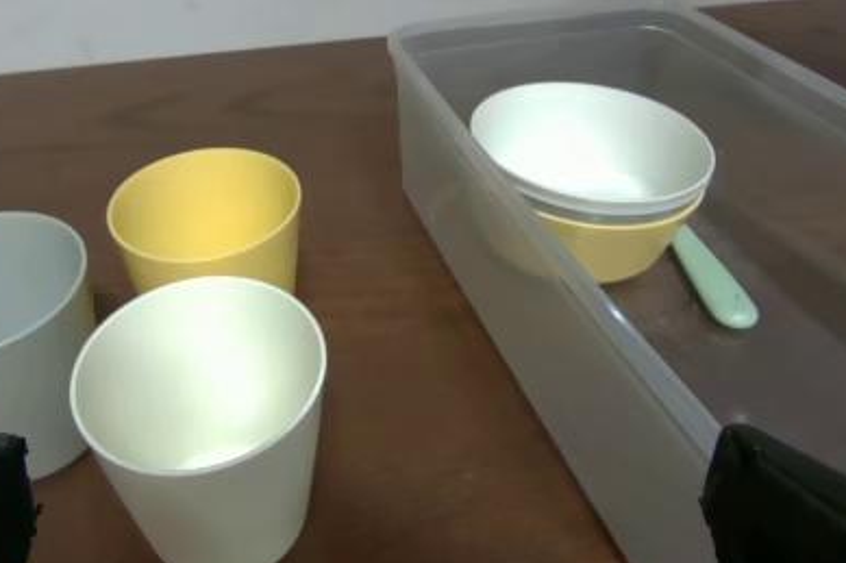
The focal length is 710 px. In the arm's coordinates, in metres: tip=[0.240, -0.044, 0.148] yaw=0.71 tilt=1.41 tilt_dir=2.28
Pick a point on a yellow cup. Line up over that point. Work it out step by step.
Yellow cup: at (207, 205)
Where the gripper would land: below the picture
Error right in the picture ≈ -0.065 m
Error up in the picture ≈ 0.202 m
Picture right, in the arm's axes = (cos(yaw), sin(yaw)) = (cos(0.71), sin(0.71)) = (0.758, 0.652)
Picture up, in the arm's axes = (-sin(yaw), cos(yaw)) = (-0.652, 0.758)
Move = error right × picture right + error up × picture up = -0.065 × (0.758, 0.652) + 0.202 × (-0.652, 0.758) = (-0.181, 0.111) m
Goal = tip + move = (0.240, -0.044) + (-0.181, 0.111) = (0.059, 0.067) m
Length of the move = √((-0.181)² + 0.111²) = 0.212 m
Lined up already (within 0.02 m)? 0.212 ≥ 0.02, so no
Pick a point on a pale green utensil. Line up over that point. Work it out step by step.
Pale green utensil: at (725, 298)
Where the gripper would land: below the picture
Error right in the picture ≈ 0.180 m
Error up in the picture ≈ 0.196 m
Picture right, in the arm's axes = (cos(yaw), sin(yaw)) = (cos(0.71), sin(0.71)) = (0.758, 0.652)
Picture up, in the arm's axes = (-sin(yaw), cos(yaw)) = (-0.652, 0.758)
Move = error right × picture right + error up × picture up = 0.180 × (0.758, 0.652) + 0.196 × (-0.652, 0.758) = (0.009, 0.266) m
Goal = tip + move = (0.240, -0.044) + (0.009, 0.266) = (0.249, 0.222) m
Length of the move = √(0.009² + 0.266²) = 0.266 m
Lined up already (within 0.02 m)? 0.266 ≥ 0.02, so no
